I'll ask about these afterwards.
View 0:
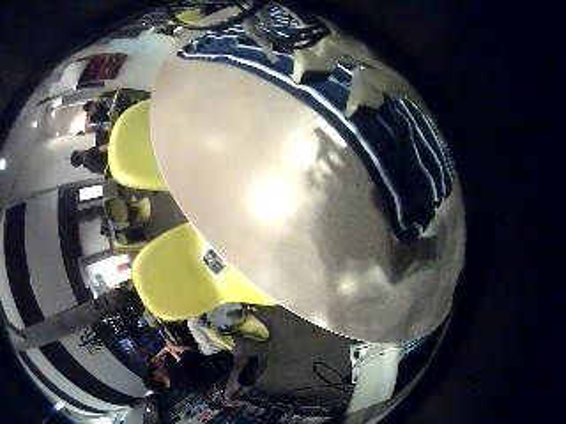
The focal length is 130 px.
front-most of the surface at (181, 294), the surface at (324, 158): surface at (324, 158)
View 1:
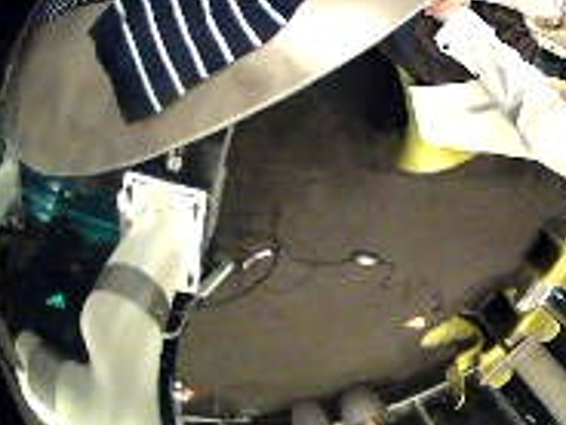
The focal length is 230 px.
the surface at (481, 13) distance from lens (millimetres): 285
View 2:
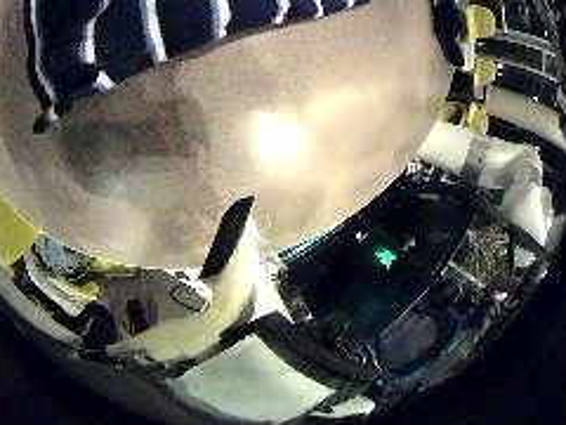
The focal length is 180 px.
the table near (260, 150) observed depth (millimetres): 99
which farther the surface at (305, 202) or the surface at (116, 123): surface at (305, 202)
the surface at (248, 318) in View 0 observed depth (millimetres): 1212
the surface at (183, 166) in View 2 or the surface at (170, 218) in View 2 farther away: surface at (170, 218) in View 2
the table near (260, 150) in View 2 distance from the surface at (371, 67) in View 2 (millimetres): 105
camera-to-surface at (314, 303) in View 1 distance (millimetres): 1477
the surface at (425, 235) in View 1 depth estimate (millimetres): 1267
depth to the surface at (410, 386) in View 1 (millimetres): 2580
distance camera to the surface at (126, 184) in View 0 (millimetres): 338
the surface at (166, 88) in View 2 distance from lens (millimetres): 55
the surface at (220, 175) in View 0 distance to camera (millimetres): 144
